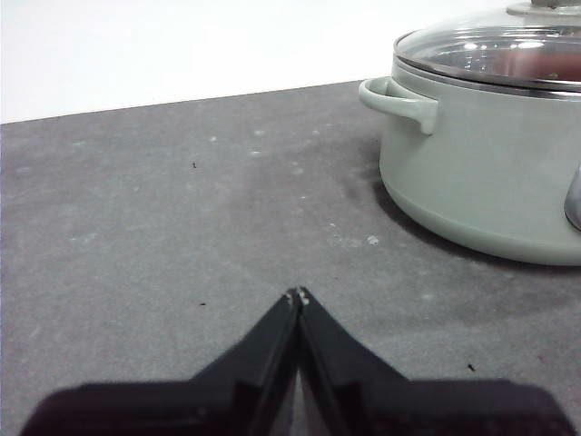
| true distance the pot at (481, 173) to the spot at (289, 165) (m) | 0.25 |
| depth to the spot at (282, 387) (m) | 0.10 |
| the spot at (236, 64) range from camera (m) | 0.73 |
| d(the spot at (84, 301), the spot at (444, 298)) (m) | 0.27 |
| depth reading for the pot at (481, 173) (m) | 0.28 |
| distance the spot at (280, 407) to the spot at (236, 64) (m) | 0.72 |
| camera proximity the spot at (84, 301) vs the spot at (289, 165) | spot at (84, 301) |
